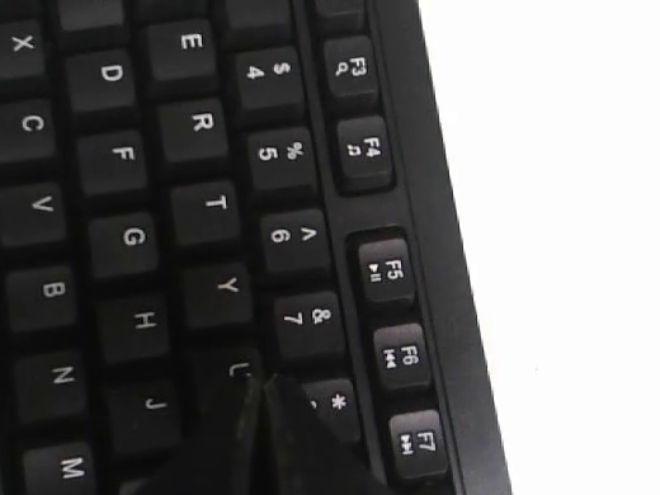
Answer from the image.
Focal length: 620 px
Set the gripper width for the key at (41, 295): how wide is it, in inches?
roughly 0.5 inches
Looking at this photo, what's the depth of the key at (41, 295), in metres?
roughly 0.134 metres
